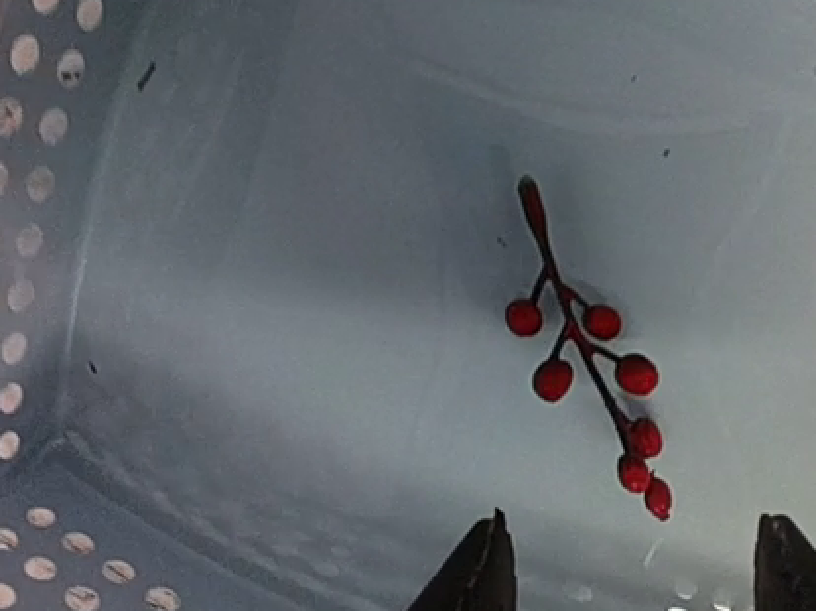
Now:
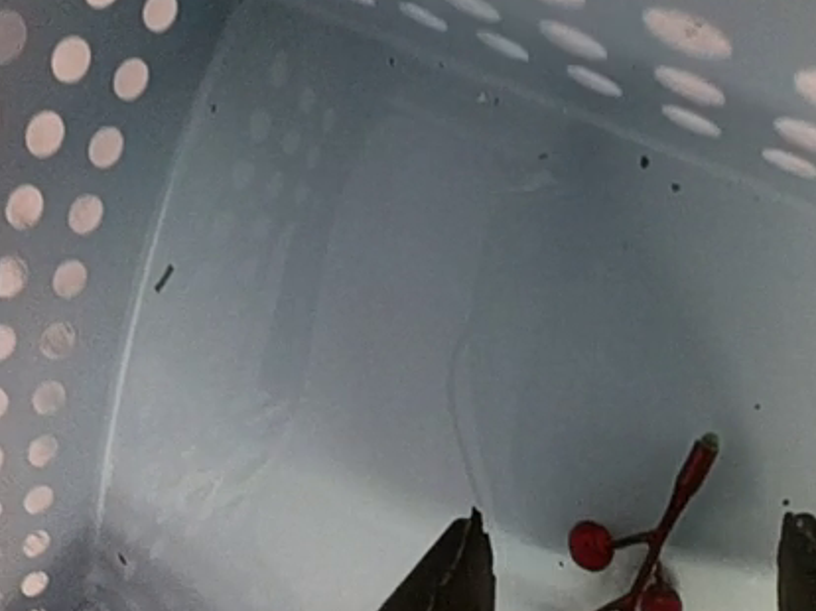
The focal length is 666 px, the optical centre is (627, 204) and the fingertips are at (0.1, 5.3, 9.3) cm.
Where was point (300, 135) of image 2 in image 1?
out of view
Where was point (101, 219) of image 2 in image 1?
[100, 19]
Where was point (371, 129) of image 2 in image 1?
out of view
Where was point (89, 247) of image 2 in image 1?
[90, 41]
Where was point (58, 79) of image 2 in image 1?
out of view
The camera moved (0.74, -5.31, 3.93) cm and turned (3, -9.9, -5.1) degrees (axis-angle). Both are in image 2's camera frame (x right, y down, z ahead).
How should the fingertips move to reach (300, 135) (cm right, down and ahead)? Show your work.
Match in image 1: out of view, so can't triangulate
Estimated depth ≈ 12.3 cm
Right of the camera ≈ -6.6 cm
Down from the camera ≈ -1.4 cm
Offset = (right, down, depth) − fingertips = (-6.6, -1.4, 12.3) − (0.1, 5.3, 9.3) = (-6.7, -6.7, 3.0) cm
If I closed now, would that point be between the fingertips? no
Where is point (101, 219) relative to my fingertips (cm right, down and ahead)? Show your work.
Match in image 1: (100, 19)
Lens distortion: too large to triangulate
Estimated depth ≈ 11.1 cm
Right of the camera ≈ -11.2 cm
Down from the camera ≈ 0.3 cm
Offset = (right, down, depth) − fingertips = (-11.2, 0.3, 11.1) − (0.1, 5.3, 9.3) = (-11.3, -5.0, 1.8) cm
If I closed now, would that point be between the fingertips? no
